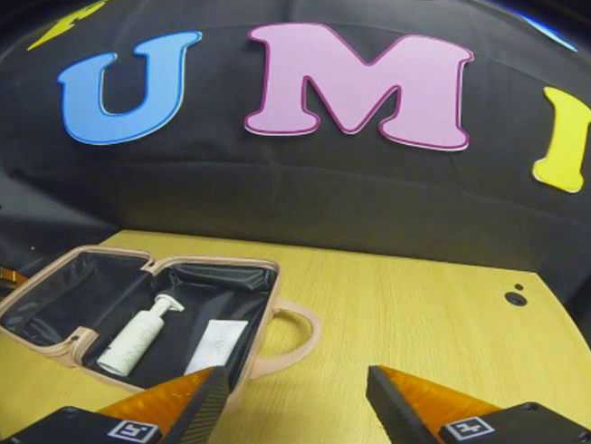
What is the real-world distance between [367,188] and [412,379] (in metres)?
0.412

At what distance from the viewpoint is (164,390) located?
92mm

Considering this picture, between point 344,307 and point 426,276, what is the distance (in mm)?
213

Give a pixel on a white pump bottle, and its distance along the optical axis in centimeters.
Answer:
(135,340), 29.0 centimeters

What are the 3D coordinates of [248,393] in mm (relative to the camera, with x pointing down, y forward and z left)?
(227, 262, 57)

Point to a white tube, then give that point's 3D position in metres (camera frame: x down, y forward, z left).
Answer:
[216,344], at (0.180, 0.320, 0.106)

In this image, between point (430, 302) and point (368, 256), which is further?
point (368, 256)

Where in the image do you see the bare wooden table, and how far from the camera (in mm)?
(433, 333), 362 mm

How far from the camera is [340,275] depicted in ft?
1.714

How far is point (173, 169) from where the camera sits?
0.522 metres

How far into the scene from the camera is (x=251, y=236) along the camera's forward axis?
61.9 centimetres

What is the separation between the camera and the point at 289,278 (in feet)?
1.678

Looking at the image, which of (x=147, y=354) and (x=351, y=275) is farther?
(x=351, y=275)

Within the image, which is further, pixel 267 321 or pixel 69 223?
pixel 69 223

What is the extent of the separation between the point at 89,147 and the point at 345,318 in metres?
0.671

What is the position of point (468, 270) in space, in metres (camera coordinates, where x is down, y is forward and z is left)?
(0.101, 0.535, -0.405)

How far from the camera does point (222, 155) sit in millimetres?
488

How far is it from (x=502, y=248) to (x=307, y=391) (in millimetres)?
540

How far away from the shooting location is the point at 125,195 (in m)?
0.566

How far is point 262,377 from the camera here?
0.942 ft
